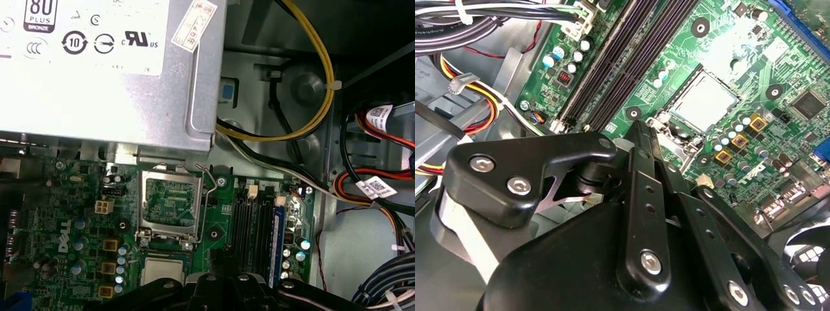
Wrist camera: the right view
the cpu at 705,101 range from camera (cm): 19.0
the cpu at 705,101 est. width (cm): 3.7
